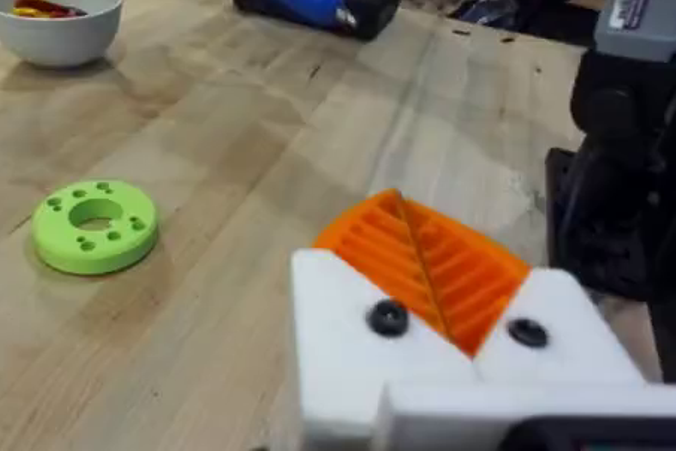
Operator: Estimate how far from the lens the white bowl is. [centimeters] Round it.
Robot: 57 centimeters
Operator: Grasp planning: width of the lime green holder? [centimeters] Round it.
Robot: 8 centimeters
Operator: Measure the straight-line distance from the lime green holder at x=96, y=218 to the white bowl at x=55, y=42. [centimeters] Round it.
Robot: 25 centimeters
Operator: Distance of the lime green holder from the lens? [centimeters] Round it.
Robot: 42 centimeters
